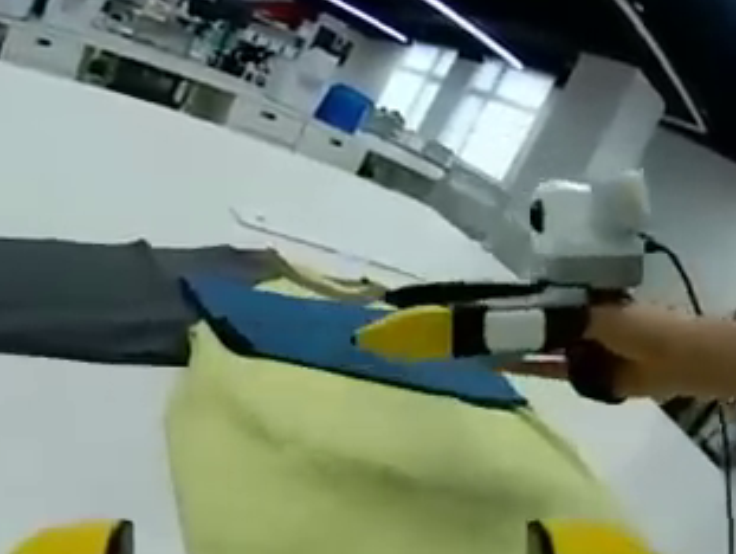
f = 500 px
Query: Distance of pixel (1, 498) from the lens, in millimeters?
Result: Along the camera's viewing axis, pixel (1, 498) is 137 millimeters out.
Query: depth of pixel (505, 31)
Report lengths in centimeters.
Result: Along the camera's viewing axis, pixel (505, 31) is 508.5 centimeters out.
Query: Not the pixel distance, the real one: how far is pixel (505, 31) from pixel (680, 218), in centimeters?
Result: A string stretched from pixel (505, 31) to pixel (680, 218) would measure 279.2 centimeters.
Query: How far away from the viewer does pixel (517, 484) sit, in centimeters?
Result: Pixel (517, 484) appears at a camera distance of 33.6 centimeters.
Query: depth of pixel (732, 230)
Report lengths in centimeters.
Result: From the viewpoint of this photo, pixel (732, 230) is 397.9 centimeters away.
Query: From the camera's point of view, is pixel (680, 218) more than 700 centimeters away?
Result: No
